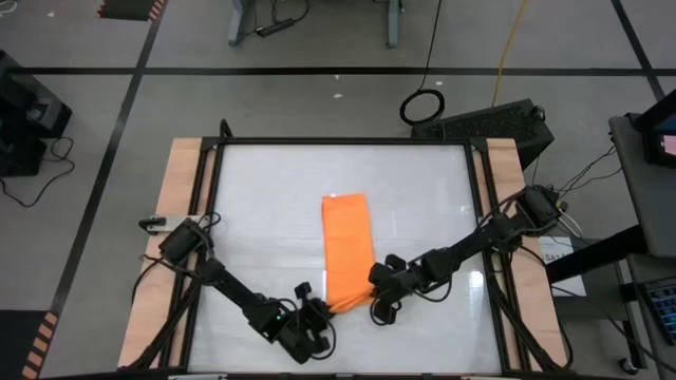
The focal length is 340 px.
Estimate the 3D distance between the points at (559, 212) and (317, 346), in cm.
62.7
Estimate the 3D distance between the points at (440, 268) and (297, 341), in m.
0.36
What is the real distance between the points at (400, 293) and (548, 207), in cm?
34.8
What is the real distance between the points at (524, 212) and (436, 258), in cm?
20.6
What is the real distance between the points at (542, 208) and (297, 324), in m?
0.60
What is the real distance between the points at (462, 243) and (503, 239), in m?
0.09
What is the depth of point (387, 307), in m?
0.85
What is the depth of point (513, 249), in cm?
90.4
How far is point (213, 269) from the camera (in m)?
0.67
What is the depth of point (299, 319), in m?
0.84
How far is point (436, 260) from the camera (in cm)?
76.3
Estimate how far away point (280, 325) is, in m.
0.77
